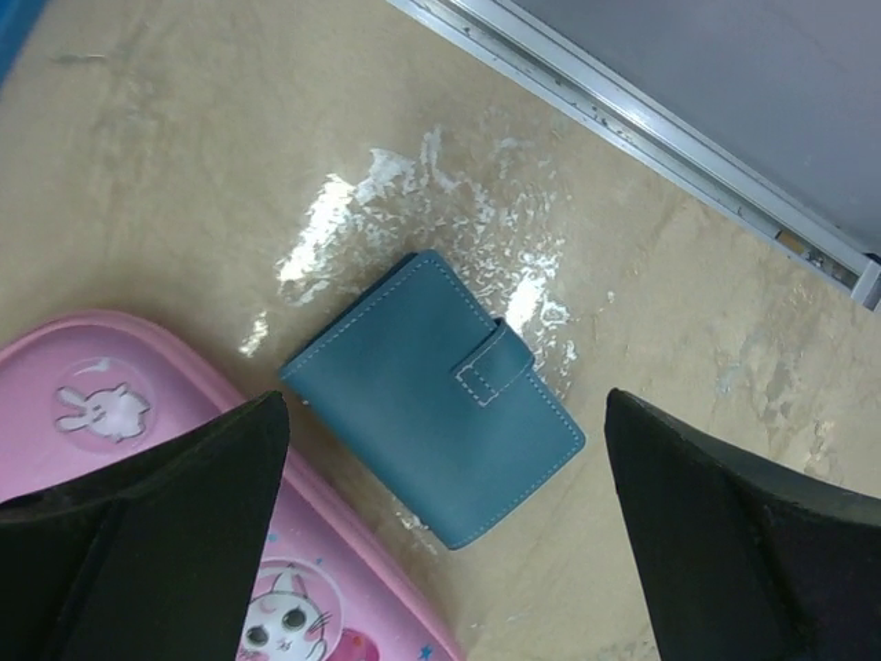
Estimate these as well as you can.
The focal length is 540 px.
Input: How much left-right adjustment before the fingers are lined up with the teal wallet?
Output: 0.8 centimeters left
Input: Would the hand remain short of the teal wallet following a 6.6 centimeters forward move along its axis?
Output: No
